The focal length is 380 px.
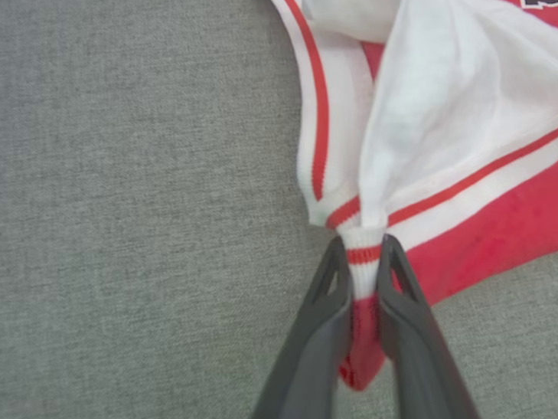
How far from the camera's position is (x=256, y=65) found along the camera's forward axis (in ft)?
0.538

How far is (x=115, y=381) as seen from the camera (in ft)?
0.447

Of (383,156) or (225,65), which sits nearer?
(383,156)

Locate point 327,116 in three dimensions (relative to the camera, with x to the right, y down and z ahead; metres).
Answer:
(0.016, -0.031, 0.123)

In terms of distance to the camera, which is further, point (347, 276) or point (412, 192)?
point (412, 192)

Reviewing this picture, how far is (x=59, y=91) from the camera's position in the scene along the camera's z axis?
16.6cm

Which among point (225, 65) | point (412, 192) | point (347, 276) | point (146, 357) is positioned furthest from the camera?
point (225, 65)

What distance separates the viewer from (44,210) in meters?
0.153

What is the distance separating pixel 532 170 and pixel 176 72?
14.7cm

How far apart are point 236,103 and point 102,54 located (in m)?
0.060

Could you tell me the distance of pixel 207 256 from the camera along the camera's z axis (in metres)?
0.144

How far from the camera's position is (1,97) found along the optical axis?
0.167 meters

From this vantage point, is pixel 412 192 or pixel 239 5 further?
pixel 239 5

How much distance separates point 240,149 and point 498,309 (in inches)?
4.73

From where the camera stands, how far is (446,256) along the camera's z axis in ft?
0.393

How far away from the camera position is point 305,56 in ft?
0.456

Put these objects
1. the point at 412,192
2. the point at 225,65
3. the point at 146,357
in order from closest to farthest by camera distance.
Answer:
the point at 412,192 < the point at 146,357 < the point at 225,65

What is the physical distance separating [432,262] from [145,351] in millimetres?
104

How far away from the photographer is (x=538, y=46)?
130 mm

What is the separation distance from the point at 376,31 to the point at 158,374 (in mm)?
140

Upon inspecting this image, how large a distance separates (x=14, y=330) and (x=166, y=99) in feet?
0.327

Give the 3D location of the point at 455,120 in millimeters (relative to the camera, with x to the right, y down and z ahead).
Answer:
(57, -29, 114)

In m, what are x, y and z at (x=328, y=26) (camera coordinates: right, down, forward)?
(0.018, -0.065, 0.132)
